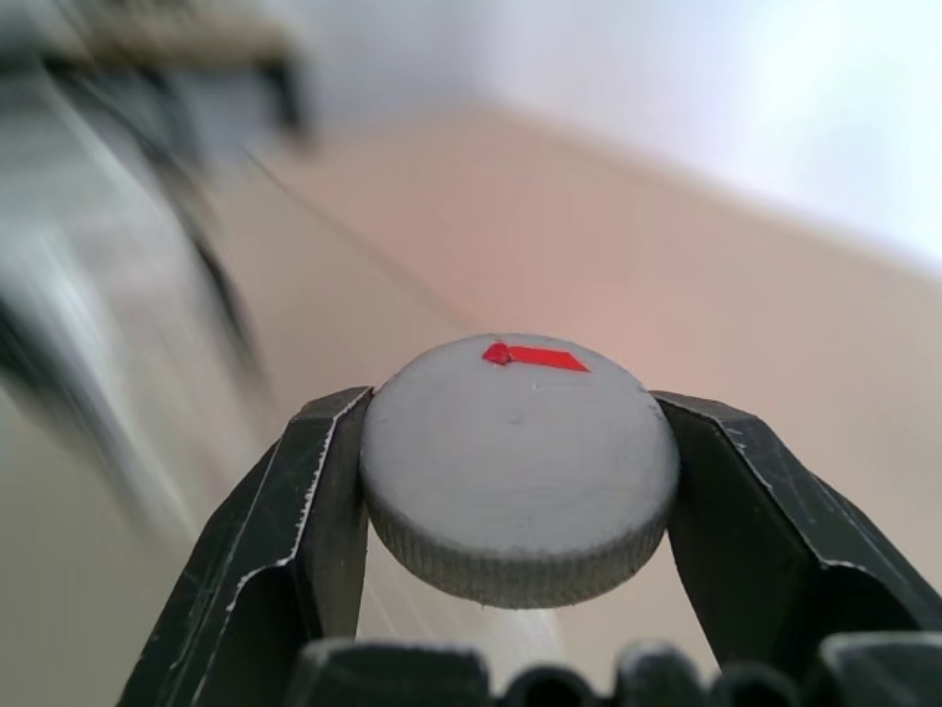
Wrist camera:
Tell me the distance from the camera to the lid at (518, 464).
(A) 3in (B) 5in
(A) 3in
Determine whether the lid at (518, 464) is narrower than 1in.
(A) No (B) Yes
(A) No
